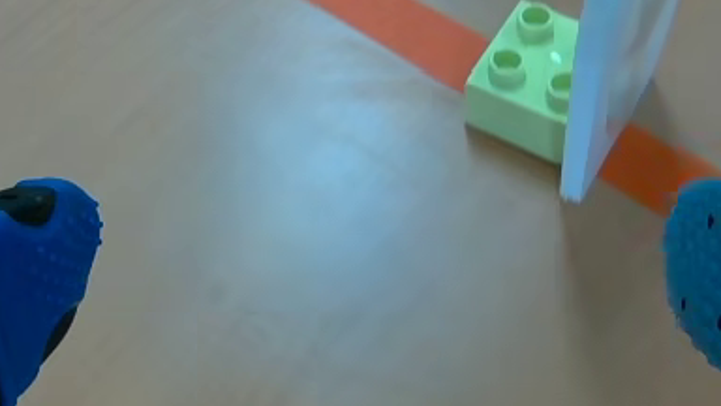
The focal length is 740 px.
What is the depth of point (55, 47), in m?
0.227
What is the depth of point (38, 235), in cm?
9.6
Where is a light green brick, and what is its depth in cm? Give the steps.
Location: (528, 79)
Opposite edges: (510, 142), (529, 1)
Size in the image = sqrt((529 - 510)**2 + (142 - 1)**2) = 142 px
Real size ~ 3.7 cm
Depth = focal length * real size / size in the image = 740 * 3.7 / 142 = 19.3 cm
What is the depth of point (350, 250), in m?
0.186
